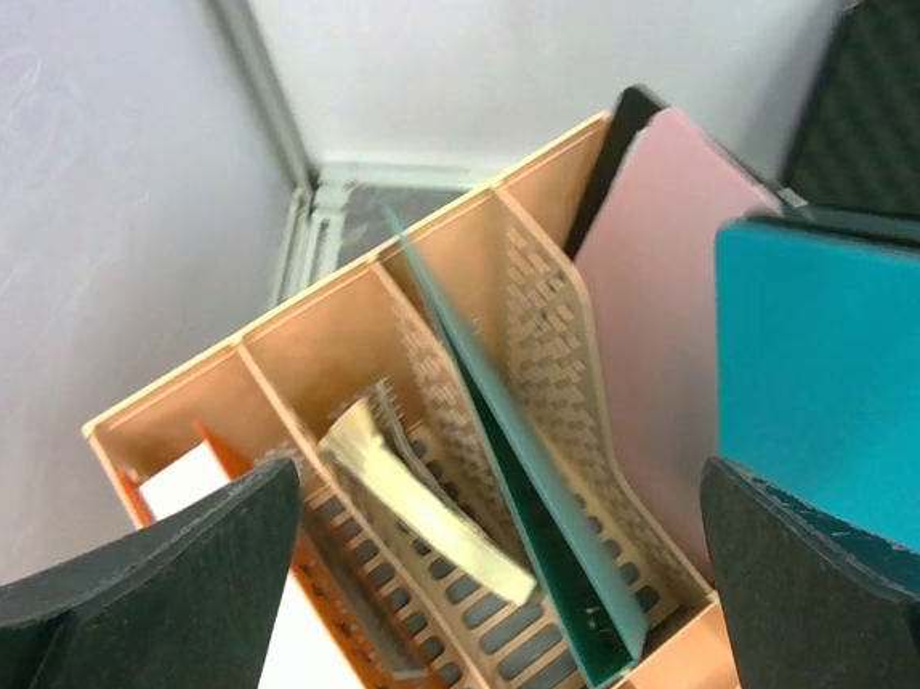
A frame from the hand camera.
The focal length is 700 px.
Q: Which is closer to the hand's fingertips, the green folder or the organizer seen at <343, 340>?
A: It's the green folder.
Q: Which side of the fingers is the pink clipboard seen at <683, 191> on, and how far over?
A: Approximately 9.6 centimeters right.
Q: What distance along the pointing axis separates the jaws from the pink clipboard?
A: 23.1 centimeters more.
